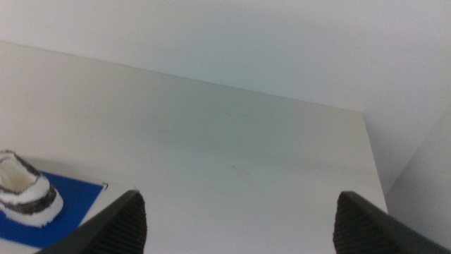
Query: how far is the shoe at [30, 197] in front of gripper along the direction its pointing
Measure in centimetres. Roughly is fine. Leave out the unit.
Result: 21
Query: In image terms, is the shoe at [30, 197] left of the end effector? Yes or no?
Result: Yes
